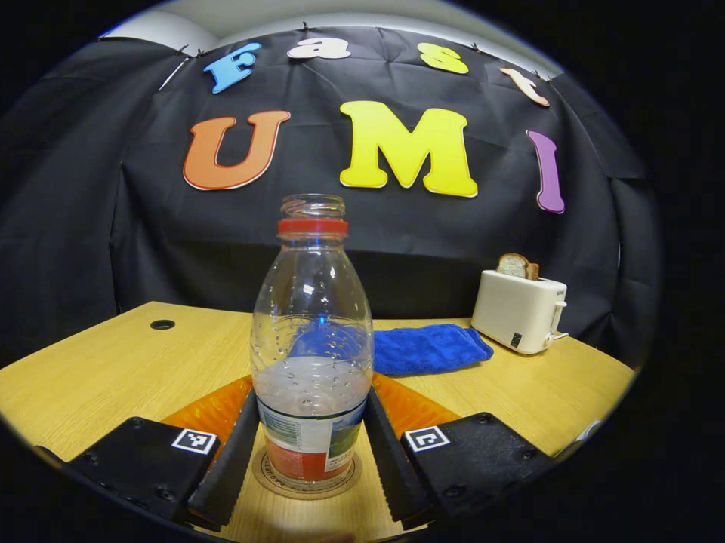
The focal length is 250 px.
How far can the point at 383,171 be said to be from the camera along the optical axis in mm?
483

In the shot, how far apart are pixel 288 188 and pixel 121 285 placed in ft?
1.93

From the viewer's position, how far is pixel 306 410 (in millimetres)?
81

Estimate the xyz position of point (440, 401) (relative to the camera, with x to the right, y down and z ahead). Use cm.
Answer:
(10.6, 17.9, 24.5)

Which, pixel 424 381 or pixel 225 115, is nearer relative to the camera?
pixel 424 381

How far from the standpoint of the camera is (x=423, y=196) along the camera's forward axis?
0.49 metres

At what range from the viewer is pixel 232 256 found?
0.48 m

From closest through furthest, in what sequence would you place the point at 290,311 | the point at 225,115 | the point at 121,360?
the point at 290,311 < the point at 121,360 < the point at 225,115

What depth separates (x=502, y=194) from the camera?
1.614 feet

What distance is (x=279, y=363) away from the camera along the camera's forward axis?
0.279ft

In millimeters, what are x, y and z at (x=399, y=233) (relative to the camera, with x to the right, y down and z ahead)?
(79, -90, 496)

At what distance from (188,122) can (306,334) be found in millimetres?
790

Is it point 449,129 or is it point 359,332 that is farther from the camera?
point 449,129

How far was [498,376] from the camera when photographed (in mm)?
293

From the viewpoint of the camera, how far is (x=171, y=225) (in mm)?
442

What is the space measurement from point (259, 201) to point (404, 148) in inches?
14.14

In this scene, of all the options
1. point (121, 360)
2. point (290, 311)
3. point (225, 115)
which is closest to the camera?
point (290, 311)

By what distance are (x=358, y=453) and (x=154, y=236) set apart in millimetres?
687

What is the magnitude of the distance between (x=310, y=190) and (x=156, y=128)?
1.962 ft

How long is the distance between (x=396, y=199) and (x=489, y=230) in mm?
237

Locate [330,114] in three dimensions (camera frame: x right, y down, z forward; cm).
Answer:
(-5.5, -44.5, 47.1)

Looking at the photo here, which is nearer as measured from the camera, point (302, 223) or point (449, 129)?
point (302, 223)

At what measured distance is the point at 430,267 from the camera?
51.2 centimetres
